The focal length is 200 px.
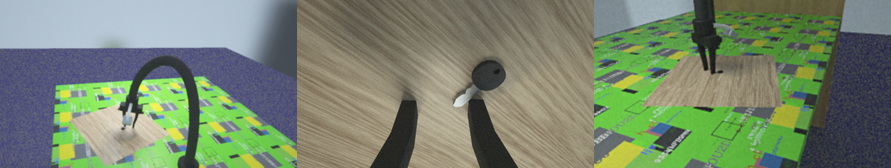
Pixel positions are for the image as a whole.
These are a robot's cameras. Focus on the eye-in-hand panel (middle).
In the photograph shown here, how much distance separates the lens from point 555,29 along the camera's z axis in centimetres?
10.6

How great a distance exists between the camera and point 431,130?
14.8 centimetres

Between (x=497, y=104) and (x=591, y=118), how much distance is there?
0.077 metres

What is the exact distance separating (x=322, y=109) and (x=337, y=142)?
0.115 feet

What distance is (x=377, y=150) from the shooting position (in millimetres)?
159

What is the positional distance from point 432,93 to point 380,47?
42mm

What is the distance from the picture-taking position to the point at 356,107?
13.1 centimetres

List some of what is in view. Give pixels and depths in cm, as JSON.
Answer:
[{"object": "key", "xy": [482, 81], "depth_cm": 11.9}]

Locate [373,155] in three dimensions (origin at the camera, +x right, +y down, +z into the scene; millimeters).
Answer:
(-59, 58, 163)

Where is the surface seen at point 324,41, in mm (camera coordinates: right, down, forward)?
(-62, -22, 103)

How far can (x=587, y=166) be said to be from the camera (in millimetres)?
191

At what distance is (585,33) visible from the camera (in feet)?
0.355

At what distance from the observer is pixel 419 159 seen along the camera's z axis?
0.556 feet

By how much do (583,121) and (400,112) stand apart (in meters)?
0.137

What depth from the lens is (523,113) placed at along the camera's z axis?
5.64 inches
